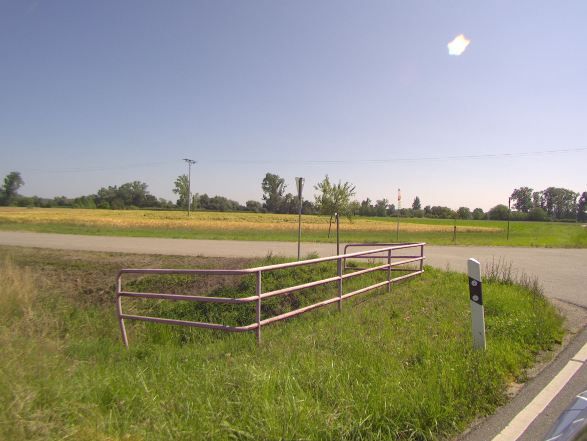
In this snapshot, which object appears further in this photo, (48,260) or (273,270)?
(48,260)

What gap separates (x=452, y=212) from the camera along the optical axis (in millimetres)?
28098

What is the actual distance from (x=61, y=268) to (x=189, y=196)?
2173 inches

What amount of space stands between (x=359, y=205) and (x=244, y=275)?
15.0 meters

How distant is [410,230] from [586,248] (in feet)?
76.4

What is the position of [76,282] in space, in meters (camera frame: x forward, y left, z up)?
(12.91, 7.64, -2.10)

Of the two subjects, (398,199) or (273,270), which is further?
(398,199)

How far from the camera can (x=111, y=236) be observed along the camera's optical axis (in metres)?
22.0

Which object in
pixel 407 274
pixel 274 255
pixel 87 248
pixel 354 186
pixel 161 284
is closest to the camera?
pixel 407 274

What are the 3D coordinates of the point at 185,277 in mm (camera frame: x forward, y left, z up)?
(12219, 3597, -1832)

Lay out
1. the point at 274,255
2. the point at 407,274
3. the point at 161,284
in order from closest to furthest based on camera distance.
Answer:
the point at 407,274, the point at 161,284, the point at 274,255

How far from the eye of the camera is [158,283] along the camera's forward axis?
39.7 feet

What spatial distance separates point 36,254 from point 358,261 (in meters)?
13.3

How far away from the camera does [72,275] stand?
525 inches

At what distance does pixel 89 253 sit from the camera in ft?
49.4

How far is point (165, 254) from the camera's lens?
47.1ft

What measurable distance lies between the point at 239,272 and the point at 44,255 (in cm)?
908

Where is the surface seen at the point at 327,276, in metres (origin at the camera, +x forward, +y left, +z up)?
(10.98, -1.03, -1.61)

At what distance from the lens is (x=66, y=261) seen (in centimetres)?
1435

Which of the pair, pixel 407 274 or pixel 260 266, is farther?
pixel 260 266

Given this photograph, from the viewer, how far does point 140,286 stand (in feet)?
39.6

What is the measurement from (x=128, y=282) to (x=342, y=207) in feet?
51.9

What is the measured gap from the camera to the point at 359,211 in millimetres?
25171
